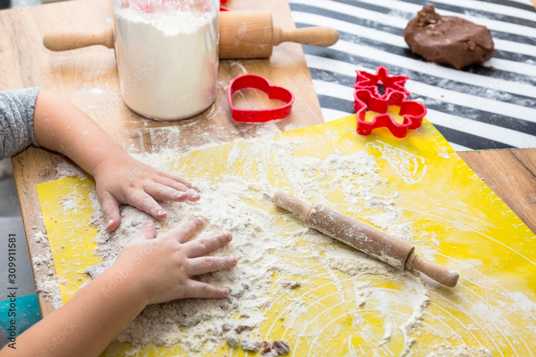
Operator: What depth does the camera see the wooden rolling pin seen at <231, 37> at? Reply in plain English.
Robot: Somewhere near 31.6 in.
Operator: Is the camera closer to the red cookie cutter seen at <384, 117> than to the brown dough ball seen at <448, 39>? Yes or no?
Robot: yes
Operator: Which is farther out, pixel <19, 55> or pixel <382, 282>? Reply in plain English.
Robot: Pixel <19, 55> is further.
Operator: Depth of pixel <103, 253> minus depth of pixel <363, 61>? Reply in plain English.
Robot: That's about -10.4 in.
